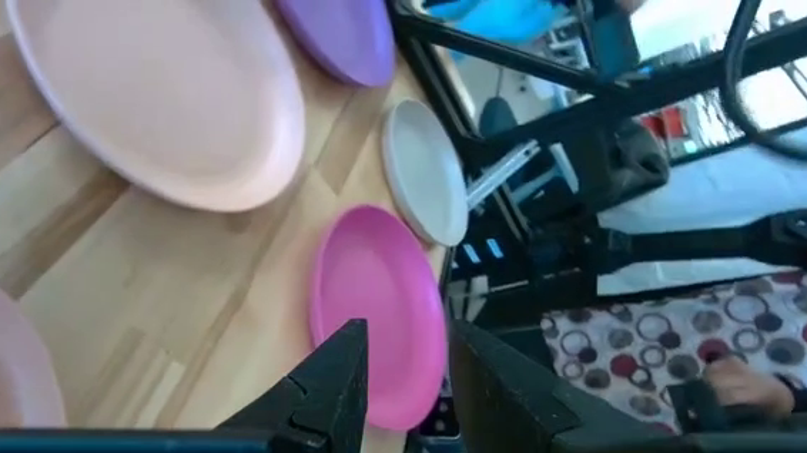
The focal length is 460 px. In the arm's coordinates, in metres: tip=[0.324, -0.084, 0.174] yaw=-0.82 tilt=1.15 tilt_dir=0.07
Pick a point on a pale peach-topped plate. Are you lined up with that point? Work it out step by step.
Pale peach-topped plate: at (164, 76)
Where the gripper would land, going straight down: (57, 406)
Error right in the picture ≈ 0.006 m
Error up in the picture ≈ 0.207 m
Picture right, in the arm's axes = (cos(yaw), sin(yaw)) = (cos(-0.82), sin(-0.82)) = (0.682, -0.731)
Picture up, in the arm's axes = (-sin(yaw), cos(yaw)) = (0.731, 0.682)
Move = error right × picture right + error up × picture up = 0.006 × (0.682, -0.731) + 0.207 × (0.731, 0.682) = (0.155, 0.137) m
New position = tip + move = (0.324, -0.084) + (0.155, 0.137) = (0.479, 0.053) m
Distance to move = √(0.155² + 0.137²) = 0.207 m
Lined up (within 0.02 m)? 0.207 ≥ 0.02, so no
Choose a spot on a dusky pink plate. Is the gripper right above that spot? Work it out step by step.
Dusky pink plate: at (374, 279)
Where the gripper would land, going straight down: (57, 406)
Error right in the picture ≈ 0.241 m
Error up in the picture ≈ 0.143 m
Picture right, in the arm's axes = (cos(yaw), sin(yaw)) = (cos(-0.82), sin(-0.82)) = (0.682, -0.731)
Picture up, in the arm's axes = (-sin(yaw), cos(yaw)) = (0.731, 0.682)
Move = error right × picture right + error up × picture up = 0.241 × (0.682, -0.731) + 0.143 × (0.731, 0.682) = (0.269, -0.079) m
New position = tip + move = (0.324, -0.084) + (0.269, -0.079) = (0.593, -0.163) m
Distance to move = √(0.269² + (-0.079)²) = 0.280 m
Lined up (within 0.02 m)? 0.280 ≥ 0.02, so no
